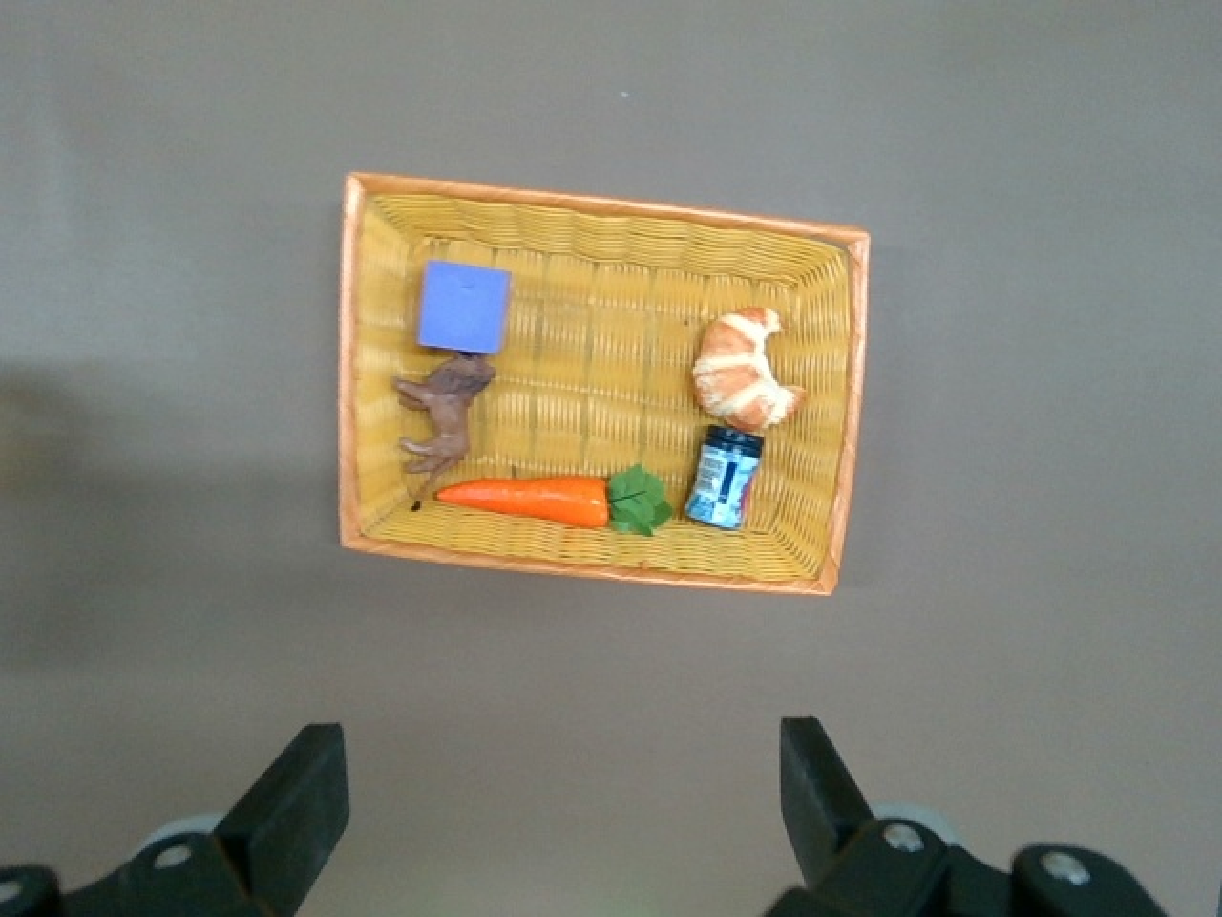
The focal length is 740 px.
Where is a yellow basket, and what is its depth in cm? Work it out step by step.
Position in the image: (361, 383)
Edges: (340, 362), (857, 413)
Size in the image = sqrt((857 - 340)^2 + (413 - 362)^2) = 520 px
Physical size ≈ 39.6 cm
Distance = focal length * physical size / size in the image = 740 * 39.6 / 520 = 56.4 cm
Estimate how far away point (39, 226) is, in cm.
59.6
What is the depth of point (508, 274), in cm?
55.1
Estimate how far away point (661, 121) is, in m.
0.601
